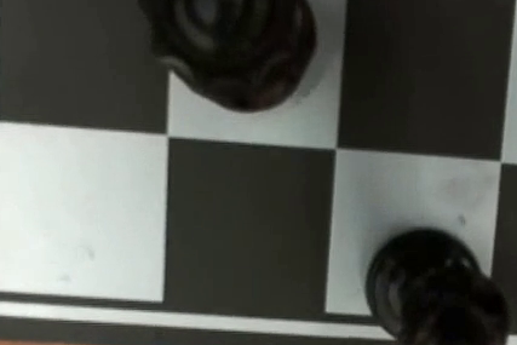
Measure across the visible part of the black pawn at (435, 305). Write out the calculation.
Actual size ≈ 2.3 cm
Edges: (394, 339), (481, 269)
Size in the image = sqrt((481 - 394)^2 + (339 - 269)^2) = 112 px
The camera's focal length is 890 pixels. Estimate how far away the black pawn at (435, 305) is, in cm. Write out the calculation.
Depth = focal length * actual size / size in the image = 890 * 2.3 / 112 = 18.3 cm
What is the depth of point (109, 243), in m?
0.215
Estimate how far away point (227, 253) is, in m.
0.218
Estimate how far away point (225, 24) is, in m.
0.143
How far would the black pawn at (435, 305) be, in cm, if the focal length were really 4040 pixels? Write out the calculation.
Depth = focal length * actual size / size in the image = 4040 * 2.3 / 112 = 83.0 cm
